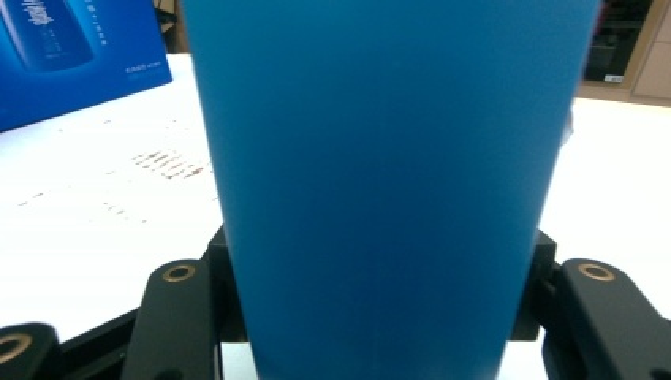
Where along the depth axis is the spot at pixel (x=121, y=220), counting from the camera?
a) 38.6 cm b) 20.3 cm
b) 20.3 cm

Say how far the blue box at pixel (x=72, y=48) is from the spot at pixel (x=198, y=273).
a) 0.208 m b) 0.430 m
b) 0.430 m

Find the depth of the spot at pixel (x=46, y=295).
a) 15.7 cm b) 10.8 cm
a) 15.7 cm

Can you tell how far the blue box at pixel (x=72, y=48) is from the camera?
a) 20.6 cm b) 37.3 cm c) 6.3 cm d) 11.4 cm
b) 37.3 cm

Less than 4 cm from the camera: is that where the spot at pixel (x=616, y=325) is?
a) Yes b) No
b) No

